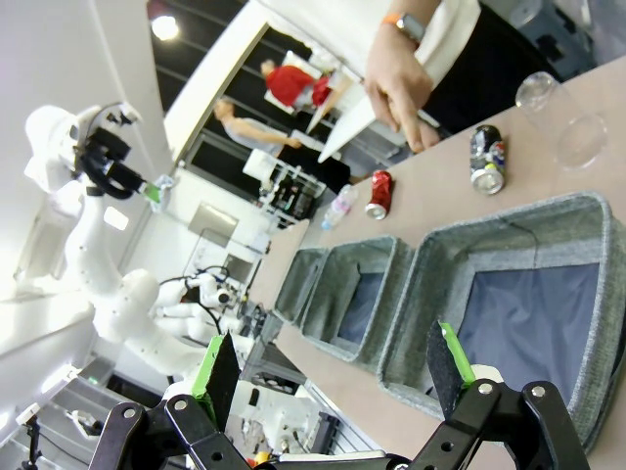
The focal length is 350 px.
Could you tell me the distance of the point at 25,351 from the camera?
8.555 feet

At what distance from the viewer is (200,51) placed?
495.6cm

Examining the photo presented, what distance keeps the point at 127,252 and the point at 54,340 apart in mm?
2382

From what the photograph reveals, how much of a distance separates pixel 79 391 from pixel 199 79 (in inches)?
197.48

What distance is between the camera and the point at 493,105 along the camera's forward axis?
68.6 centimetres

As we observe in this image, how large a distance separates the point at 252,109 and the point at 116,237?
9.624ft

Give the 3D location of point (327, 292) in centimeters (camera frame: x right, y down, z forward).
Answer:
(3.5, 11.0, 81.1)

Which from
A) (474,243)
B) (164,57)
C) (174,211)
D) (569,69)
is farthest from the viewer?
(174,211)

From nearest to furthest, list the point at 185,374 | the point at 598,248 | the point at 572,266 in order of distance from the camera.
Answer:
the point at 598,248 < the point at 572,266 < the point at 185,374

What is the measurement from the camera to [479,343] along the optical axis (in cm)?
39.4

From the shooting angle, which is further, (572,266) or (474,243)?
(474,243)

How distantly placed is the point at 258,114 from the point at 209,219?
207.3 centimetres

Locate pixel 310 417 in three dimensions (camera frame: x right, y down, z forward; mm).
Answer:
(-3, 519, 987)

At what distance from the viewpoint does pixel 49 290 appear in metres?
2.842

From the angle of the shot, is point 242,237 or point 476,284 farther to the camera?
point 242,237

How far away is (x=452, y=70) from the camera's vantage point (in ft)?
2.225

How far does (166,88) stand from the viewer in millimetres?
5141

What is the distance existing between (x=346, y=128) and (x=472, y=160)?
2367 mm

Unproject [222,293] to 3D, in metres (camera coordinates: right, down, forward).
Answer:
(-0.526, 0.293, 2.064)

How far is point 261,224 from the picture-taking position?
6.557 meters

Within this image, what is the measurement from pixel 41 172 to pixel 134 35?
264.5 centimetres

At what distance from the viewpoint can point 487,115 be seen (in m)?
0.713

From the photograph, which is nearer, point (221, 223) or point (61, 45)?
point (61, 45)
